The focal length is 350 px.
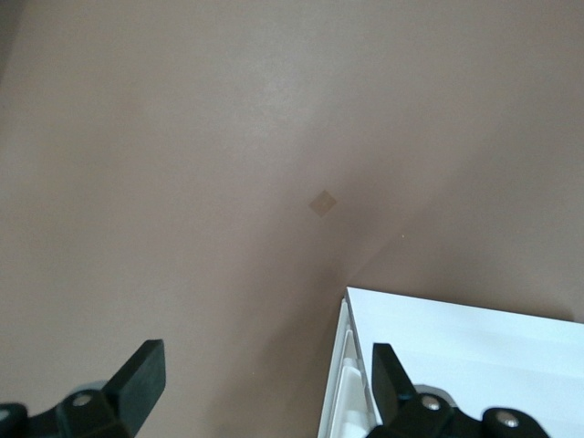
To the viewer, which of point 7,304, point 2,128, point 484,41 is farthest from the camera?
point 7,304

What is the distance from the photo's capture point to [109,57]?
41.9 cm

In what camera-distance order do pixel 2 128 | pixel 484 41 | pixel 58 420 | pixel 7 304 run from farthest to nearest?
pixel 7 304, pixel 2 128, pixel 484 41, pixel 58 420

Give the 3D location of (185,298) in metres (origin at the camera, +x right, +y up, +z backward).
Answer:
(-0.151, -0.109, -0.492)

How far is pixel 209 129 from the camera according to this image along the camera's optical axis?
0.437 meters

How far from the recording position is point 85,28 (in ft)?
1.351

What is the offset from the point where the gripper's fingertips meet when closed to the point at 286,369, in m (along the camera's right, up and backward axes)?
(-0.001, -0.158, -0.352)

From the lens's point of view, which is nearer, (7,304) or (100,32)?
(100,32)

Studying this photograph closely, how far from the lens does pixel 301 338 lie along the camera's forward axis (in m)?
0.504

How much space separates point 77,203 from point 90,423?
0.439 meters

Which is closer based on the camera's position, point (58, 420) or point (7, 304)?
point (58, 420)

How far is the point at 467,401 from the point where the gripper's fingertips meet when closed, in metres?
0.258

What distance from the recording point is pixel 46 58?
0.420 meters

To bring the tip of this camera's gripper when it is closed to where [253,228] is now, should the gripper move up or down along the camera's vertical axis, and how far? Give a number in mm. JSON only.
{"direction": "up", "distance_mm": 49}

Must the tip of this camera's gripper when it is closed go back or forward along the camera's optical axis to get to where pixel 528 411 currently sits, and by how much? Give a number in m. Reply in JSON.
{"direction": "forward", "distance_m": 0.163}

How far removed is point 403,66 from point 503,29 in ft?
0.393

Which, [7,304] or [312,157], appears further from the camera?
[7,304]

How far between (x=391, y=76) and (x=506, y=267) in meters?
0.299

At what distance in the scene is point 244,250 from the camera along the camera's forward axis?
0.474 metres

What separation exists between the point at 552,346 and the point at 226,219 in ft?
1.431

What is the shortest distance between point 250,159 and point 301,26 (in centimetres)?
16.6

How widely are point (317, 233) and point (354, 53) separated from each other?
224 millimetres

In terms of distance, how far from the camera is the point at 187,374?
52.0 cm

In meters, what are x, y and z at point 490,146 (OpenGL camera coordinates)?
(0.245, 0.093, -0.438)

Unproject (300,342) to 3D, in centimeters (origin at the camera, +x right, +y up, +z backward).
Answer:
(0.9, -17.5, -50.5)

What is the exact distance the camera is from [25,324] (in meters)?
0.504

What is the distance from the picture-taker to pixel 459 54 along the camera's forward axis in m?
0.413
